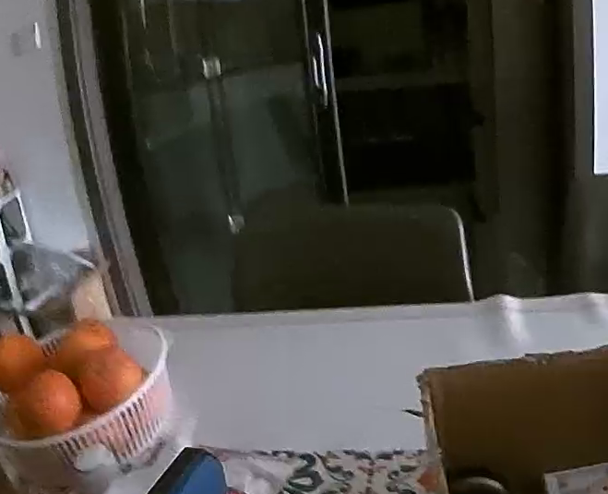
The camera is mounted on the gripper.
Distance of the point at (524, 59) from the lens?
A) 5.1 feet
B) 2.5 feet
C) 10.5 feet
-> A) 5.1 feet
what's the real distance the point at (524, 59) to the point at (77, 117)
A) 18.5 feet
B) 9.3 feet
C) 4.7 feet
D) 2.3 feet
-> C) 4.7 feet
Find the real distance, not the image one, between the point at (169, 419) and the point at (237, 108).
A) 6.3 feet
B) 2.7 feet
C) 1.7 feet
D) 4.1 feet
-> D) 4.1 feet
What's the distance between the point at (443, 403) and the point at (307, 180)?
A) 4.6 feet
B) 7.2 feet
-> A) 4.6 feet
Which is the closer of the two, the point at (237, 108) or the point at (582, 475)?
A) the point at (237, 108)
B) the point at (582, 475)
-> B) the point at (582, 475)
Is the point at (307, 180) farther from the camera than the point at (443, 403), or is it the other way around?
A) the point at (443, 403)
B) the point at (307, 180)
-> B) the point at (307, 180)
